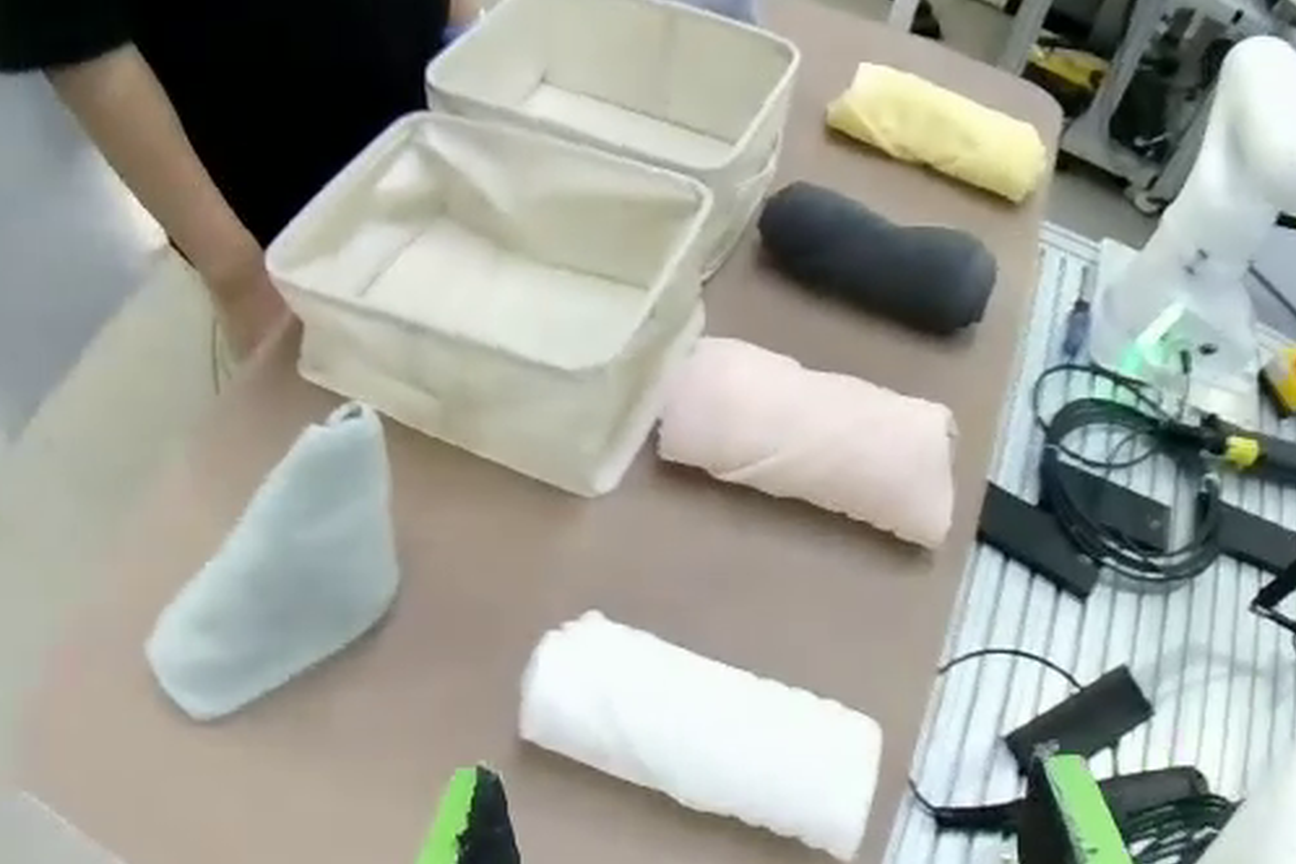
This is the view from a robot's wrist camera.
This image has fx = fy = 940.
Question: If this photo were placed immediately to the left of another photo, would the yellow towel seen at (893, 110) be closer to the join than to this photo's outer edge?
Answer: yes

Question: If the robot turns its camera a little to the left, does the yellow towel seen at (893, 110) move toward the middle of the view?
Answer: no

